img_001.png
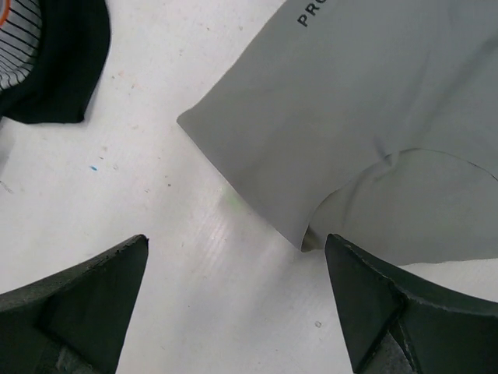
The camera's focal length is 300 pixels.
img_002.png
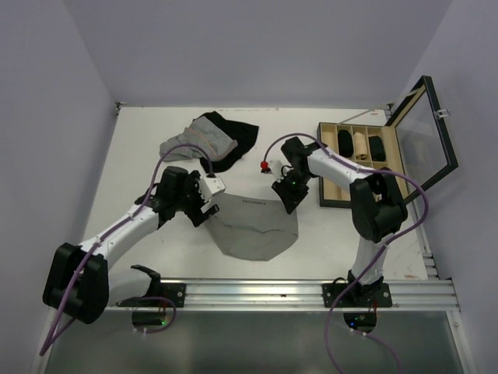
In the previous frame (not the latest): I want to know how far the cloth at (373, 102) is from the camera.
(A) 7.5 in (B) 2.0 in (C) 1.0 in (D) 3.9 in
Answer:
A
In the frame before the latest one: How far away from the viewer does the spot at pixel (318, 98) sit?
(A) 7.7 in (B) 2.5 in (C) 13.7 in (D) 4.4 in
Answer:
A
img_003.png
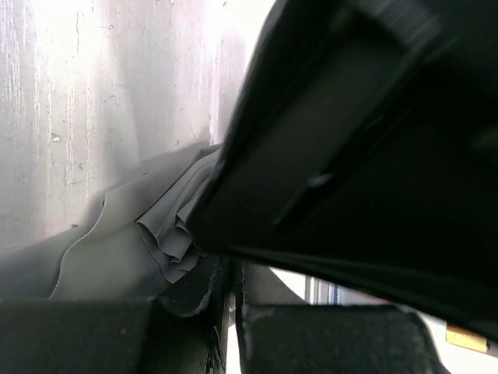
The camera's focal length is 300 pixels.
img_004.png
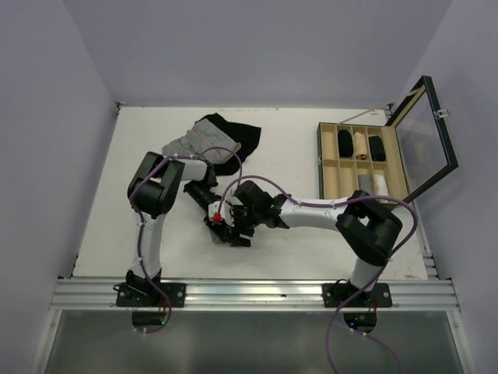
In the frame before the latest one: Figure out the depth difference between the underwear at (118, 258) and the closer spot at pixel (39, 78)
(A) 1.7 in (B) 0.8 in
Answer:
B
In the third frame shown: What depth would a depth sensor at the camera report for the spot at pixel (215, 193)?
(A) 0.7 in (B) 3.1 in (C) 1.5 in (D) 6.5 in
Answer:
B
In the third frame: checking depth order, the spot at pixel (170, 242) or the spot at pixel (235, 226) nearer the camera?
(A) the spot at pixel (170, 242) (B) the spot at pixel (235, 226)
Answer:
B
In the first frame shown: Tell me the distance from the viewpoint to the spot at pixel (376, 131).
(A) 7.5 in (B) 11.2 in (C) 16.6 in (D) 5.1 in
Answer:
A
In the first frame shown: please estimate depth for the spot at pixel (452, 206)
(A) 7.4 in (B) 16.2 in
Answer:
A
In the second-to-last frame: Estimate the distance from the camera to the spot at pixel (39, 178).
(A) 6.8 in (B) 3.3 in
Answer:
B
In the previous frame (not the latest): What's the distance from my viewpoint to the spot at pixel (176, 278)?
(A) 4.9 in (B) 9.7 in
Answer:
A
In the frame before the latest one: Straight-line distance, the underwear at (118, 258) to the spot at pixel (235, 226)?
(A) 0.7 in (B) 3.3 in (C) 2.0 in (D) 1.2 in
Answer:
C
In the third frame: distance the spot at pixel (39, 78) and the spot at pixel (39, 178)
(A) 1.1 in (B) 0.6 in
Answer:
A
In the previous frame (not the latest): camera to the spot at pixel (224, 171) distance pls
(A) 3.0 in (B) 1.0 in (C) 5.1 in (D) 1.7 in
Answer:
A
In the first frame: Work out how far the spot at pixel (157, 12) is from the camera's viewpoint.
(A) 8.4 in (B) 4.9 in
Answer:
A
